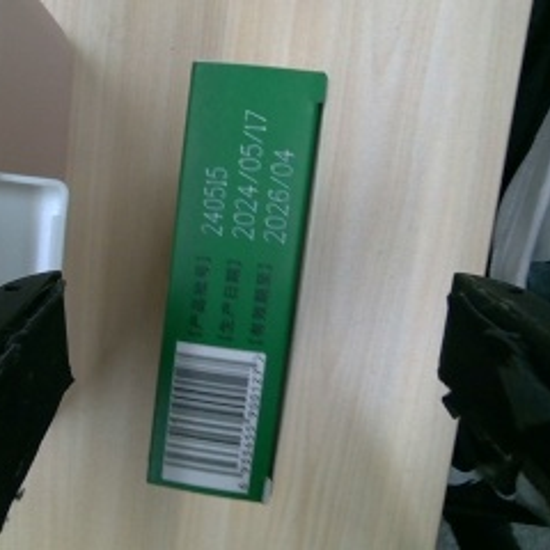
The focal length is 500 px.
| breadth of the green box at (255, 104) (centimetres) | 2.8 |
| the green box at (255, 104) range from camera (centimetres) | 10.5 |
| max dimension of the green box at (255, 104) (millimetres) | 92 |
